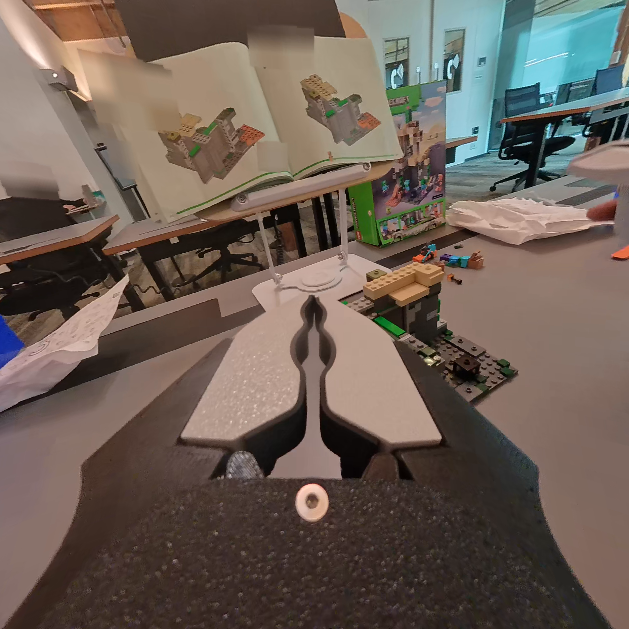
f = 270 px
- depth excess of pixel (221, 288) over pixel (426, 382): 0.48 metres
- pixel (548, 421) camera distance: 0.21 metres
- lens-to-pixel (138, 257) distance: 3.85 metres
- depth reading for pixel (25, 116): 3.08 metres
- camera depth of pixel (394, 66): 4.24 metres
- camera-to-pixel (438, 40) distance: 4.28 metres
